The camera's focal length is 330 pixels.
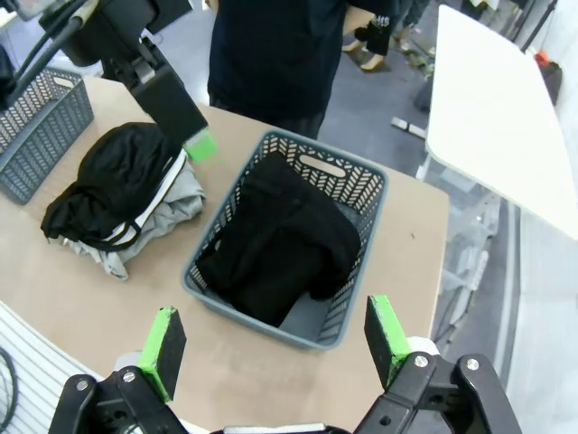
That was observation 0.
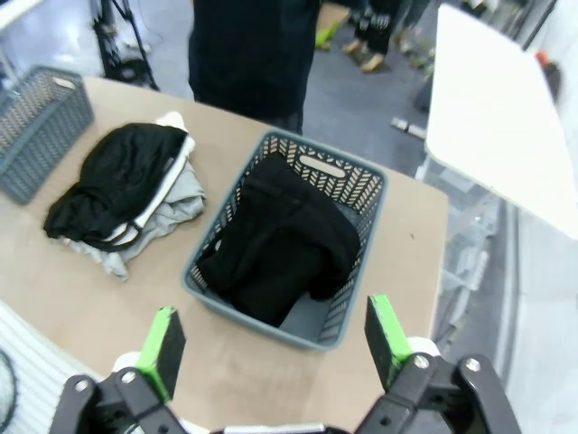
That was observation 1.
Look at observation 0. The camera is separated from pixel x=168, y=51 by 213.2cm.
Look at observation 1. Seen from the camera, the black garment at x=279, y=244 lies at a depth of 43.6cm.
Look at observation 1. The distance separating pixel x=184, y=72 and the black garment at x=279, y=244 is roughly 206.7cm.
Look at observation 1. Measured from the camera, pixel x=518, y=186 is 75.0cm away.
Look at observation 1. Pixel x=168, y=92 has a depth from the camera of 193.8cm.
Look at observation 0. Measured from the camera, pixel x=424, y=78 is 234.9cm away.
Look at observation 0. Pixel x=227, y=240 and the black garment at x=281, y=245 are 8.8cm apart.
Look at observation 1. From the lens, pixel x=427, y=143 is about 75.8cm away.
